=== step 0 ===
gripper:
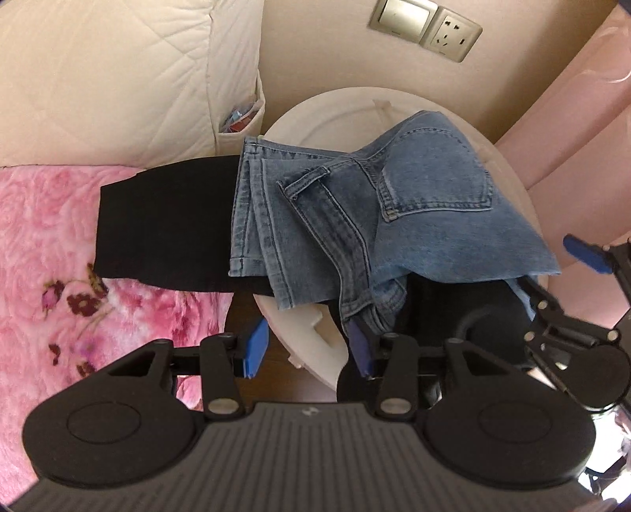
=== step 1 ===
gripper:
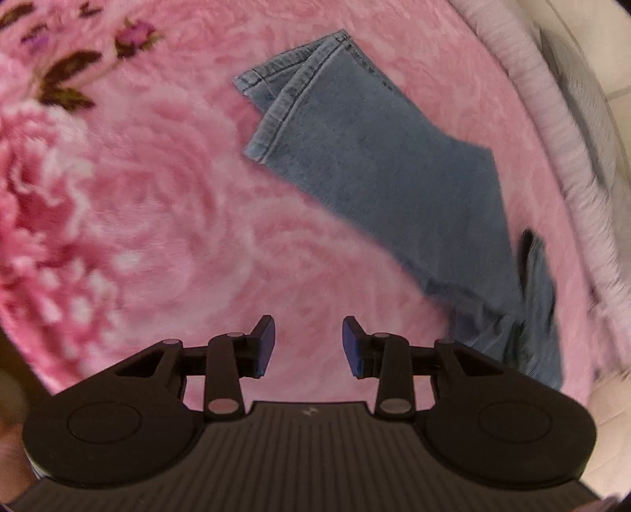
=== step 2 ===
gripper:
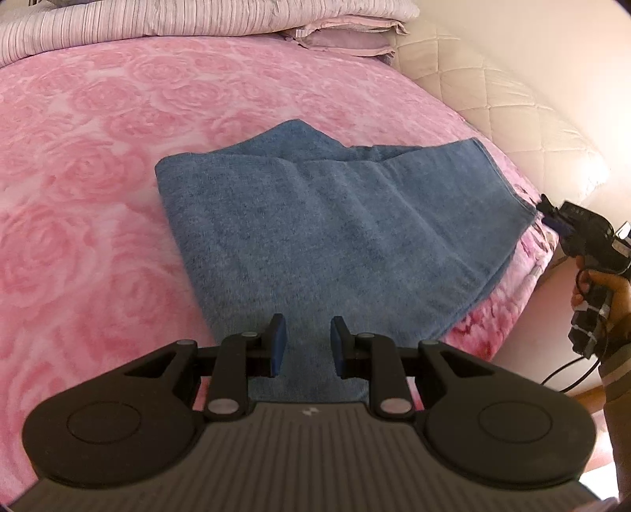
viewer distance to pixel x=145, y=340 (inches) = 6.2
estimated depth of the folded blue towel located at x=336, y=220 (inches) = 10.2
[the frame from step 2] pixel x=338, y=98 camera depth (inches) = 21.4
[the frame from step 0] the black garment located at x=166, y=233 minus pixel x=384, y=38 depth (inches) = -3.0
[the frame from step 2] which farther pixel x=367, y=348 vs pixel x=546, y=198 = pixel x=546, y=198
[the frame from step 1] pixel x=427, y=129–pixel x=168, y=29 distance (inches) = 11.2
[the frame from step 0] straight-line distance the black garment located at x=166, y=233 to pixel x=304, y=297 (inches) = 5.8
